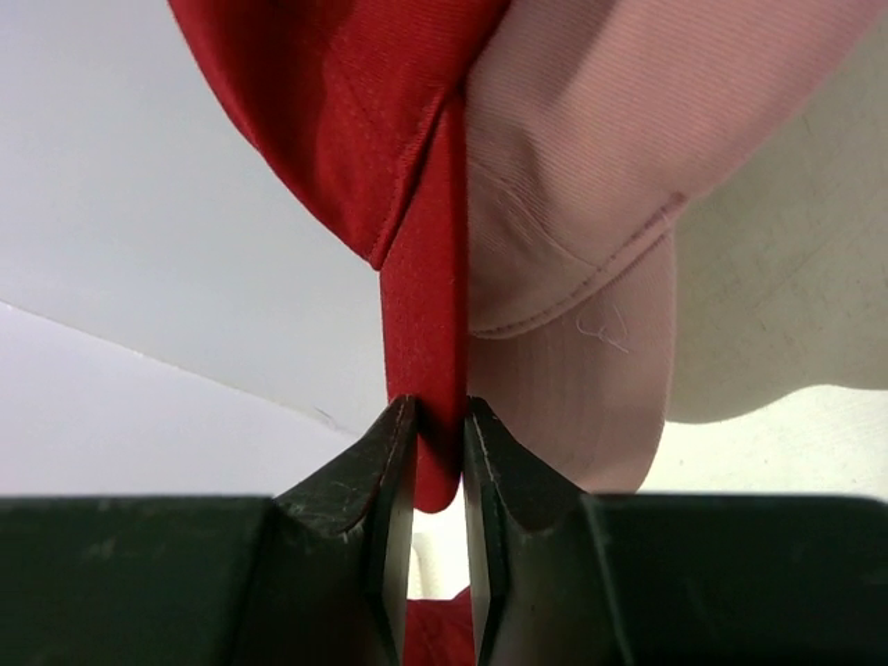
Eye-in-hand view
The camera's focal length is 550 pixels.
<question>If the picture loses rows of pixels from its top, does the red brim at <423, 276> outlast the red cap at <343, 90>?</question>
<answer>Yes</answer>
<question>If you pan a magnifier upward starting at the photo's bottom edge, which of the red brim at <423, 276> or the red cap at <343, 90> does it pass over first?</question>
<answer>The red brim</answer>
